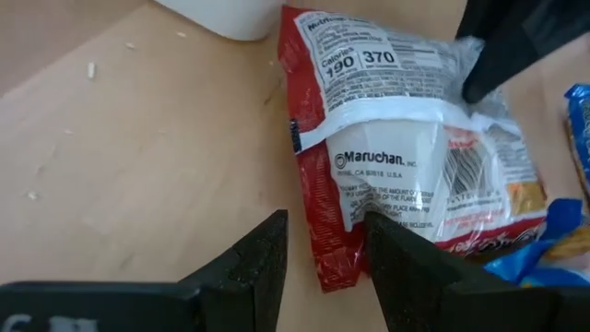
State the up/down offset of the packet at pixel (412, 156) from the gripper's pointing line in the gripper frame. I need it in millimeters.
About 24 mm up.
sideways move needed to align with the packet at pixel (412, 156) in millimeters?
30 mm right to line up with the packet at pixel (412, 156).
